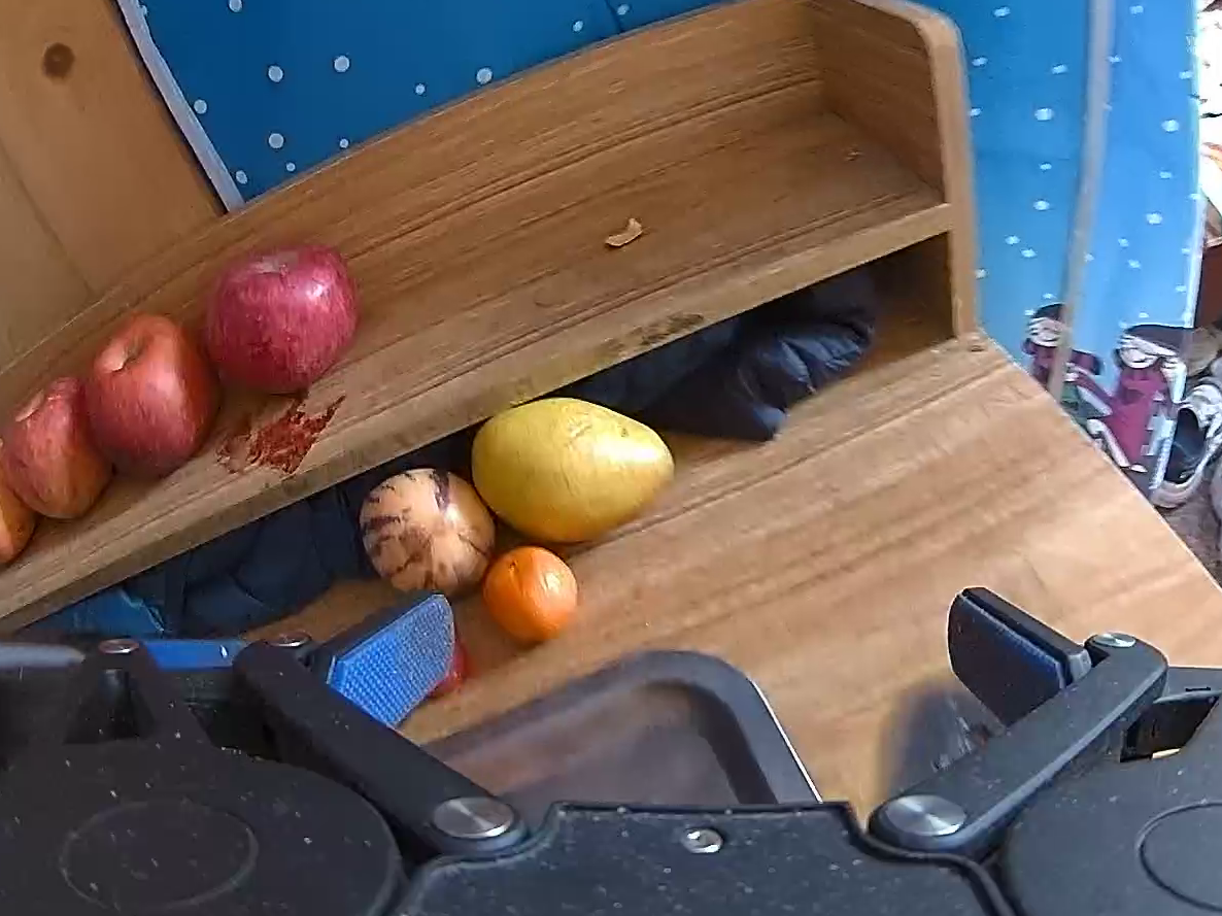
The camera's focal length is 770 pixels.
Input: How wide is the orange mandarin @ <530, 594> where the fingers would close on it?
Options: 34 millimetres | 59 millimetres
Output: 34 millimetres
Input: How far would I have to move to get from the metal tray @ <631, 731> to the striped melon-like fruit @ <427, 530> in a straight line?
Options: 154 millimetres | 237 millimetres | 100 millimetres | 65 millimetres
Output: 100 millimetres
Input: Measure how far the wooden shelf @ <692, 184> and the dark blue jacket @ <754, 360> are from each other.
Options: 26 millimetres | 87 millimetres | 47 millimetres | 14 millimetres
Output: 87 millimetres
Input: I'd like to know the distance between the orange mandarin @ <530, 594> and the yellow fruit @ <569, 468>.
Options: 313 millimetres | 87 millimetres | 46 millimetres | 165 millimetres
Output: 46 millimetres
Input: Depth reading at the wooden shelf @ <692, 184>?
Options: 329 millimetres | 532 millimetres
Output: 329 millimetres
